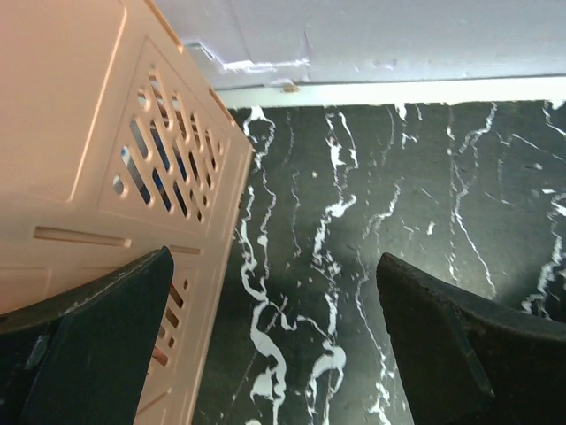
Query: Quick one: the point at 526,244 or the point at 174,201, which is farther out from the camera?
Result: point at 526,244
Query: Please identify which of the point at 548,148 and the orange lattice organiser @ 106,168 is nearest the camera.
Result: orange lattice organiser @ 106,168
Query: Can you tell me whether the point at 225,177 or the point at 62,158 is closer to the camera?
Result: point at 62,158
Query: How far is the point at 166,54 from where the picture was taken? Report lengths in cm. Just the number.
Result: 13.9
